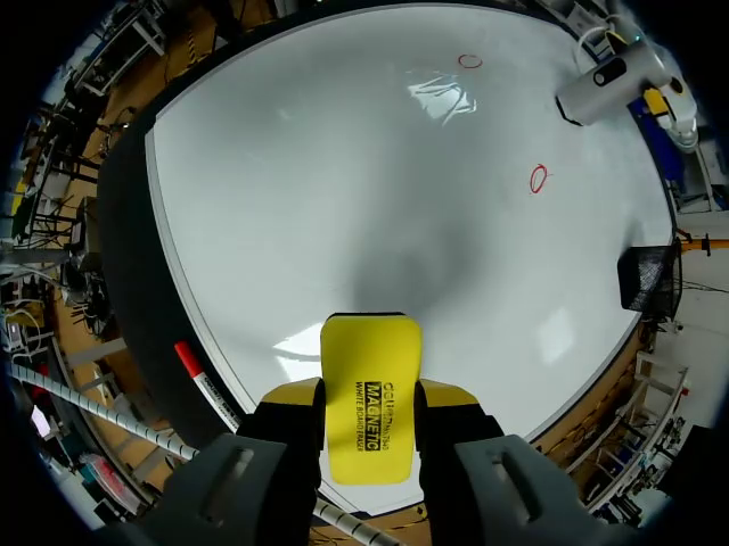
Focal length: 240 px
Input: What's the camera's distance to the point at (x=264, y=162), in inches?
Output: 6.7 in
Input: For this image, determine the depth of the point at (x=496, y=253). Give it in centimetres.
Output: 18.0 cm
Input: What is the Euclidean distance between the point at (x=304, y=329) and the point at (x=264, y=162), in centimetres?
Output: 14.3 cm
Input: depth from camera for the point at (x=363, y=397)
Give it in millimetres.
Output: 99 mm
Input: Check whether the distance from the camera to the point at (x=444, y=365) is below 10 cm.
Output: nope
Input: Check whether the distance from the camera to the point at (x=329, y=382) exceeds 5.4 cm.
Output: yep
